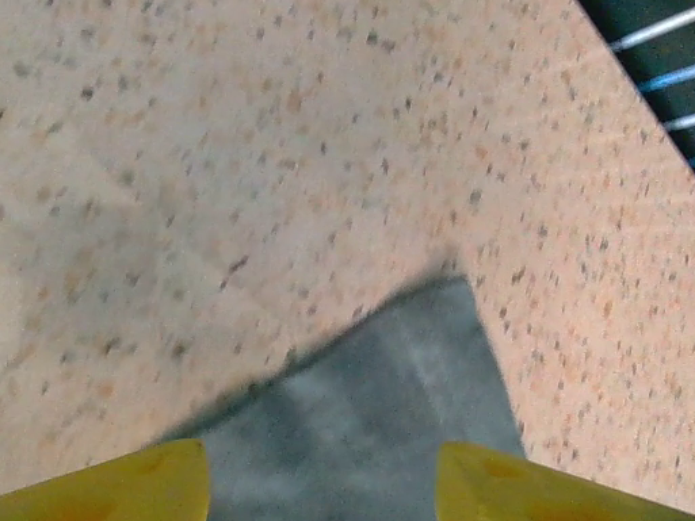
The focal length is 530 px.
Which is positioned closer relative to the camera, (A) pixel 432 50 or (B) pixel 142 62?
(B) pixel 142 62

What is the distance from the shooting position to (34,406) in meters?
0.10

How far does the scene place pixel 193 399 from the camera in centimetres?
11.9

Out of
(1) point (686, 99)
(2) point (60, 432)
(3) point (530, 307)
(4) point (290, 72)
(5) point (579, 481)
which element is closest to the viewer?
(5) point (579, 481)

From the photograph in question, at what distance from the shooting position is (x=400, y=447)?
0.14 m

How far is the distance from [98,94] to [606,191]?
15.4 cm

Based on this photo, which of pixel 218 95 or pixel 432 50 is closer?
pixel 218 95

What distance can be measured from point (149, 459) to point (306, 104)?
8.9 centimetres

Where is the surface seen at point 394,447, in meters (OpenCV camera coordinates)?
(0.013, 0.051, 0.143)

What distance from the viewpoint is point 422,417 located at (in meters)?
0.15

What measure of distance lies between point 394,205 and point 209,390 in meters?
0.07

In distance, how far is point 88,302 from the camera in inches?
4.30

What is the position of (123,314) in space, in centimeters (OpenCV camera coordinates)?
(-4.9, 1.2, 11.2)

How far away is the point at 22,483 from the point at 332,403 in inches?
2.82

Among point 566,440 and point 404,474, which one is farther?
point 566,440

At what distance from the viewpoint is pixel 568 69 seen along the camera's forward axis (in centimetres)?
16.9

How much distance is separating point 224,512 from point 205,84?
100 millimetres

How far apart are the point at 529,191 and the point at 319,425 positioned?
93 mm

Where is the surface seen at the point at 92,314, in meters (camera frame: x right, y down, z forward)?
(-0.055, 0.012, 0.109)

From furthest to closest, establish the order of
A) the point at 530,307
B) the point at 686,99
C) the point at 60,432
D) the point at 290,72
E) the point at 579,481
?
1. the point at 686,99
2. the point at 530,307
3. the point at 290,72
4. the point at 60,432
5. the point at 579,481

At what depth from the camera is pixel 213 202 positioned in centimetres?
12.1

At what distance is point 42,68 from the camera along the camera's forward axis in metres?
0.10

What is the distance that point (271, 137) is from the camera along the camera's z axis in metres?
0.13
